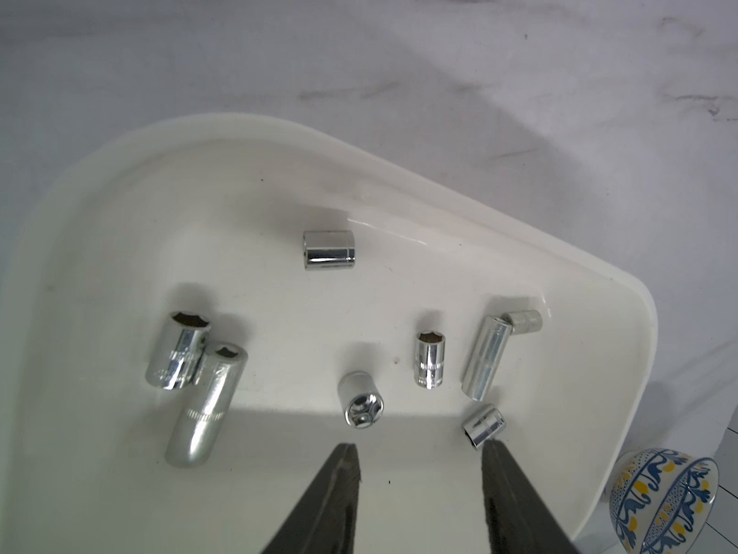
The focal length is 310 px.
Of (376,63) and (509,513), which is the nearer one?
(509,513)

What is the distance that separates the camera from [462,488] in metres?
0.202

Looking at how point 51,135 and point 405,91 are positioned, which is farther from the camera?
point 405,91

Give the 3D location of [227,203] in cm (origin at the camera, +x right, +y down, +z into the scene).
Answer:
(-5.6, -2.8, 13.3)

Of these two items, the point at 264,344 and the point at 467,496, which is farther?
the point at 467,496

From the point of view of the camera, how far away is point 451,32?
0.465ft

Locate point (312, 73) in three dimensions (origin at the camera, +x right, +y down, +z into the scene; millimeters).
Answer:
(-22, -78, 131)

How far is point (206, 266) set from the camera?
0.446ft

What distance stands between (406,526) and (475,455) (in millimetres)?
60

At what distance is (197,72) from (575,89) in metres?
0.192

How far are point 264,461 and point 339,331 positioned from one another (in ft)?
0.240

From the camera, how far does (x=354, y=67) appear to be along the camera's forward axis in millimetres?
134

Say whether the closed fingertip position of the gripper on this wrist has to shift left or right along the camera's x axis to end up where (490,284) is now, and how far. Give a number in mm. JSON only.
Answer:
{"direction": "right", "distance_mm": 62}

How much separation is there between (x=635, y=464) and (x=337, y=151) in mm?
370

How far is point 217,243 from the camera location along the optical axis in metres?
0.135

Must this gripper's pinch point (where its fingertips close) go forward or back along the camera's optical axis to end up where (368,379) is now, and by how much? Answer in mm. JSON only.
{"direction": "forward", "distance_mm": 73}

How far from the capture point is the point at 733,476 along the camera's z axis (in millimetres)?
378

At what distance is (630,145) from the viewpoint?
192mm

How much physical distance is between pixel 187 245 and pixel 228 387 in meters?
0.056

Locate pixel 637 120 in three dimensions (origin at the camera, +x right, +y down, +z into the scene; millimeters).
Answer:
(182, -100, 189)

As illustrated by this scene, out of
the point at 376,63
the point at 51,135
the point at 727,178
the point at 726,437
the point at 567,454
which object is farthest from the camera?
the point at 726,437

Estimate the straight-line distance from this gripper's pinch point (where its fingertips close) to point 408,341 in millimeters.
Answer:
81

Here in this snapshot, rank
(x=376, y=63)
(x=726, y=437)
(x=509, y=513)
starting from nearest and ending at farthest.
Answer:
(x=509, y=513) → (x=376, y=63) → (x=726, y=437)

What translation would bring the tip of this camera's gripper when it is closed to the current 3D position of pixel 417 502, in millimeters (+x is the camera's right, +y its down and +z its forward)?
(20, 86, 104)

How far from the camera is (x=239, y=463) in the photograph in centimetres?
16.2

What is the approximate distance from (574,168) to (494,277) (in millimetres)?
85

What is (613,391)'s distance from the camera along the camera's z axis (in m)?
0.162
